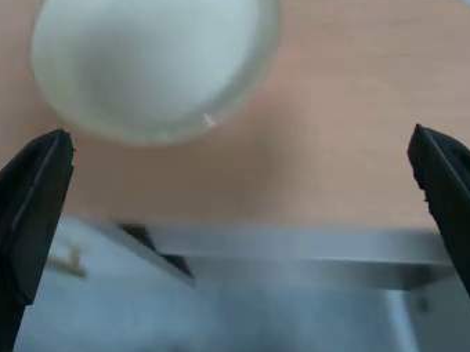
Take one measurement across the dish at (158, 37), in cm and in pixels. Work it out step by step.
Actual size ≈ 14.3 cm
Opposite edges: (32, 37), (278, 37)
Apparent size = 278 − 32 = 246 px
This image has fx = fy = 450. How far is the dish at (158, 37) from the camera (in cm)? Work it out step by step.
Depth = focal length × actual size ÷ apparent size = 450 × 14.3 ÷ 246 = 26.2 cm
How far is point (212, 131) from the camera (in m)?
0.250
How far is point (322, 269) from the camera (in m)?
0.792
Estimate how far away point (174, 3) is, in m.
0.284
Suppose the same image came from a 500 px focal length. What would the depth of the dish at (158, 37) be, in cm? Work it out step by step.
Depth = focal length × actual size ÷ apparent size = 500 × 14.3 ÷ 246 = 29.1 cm
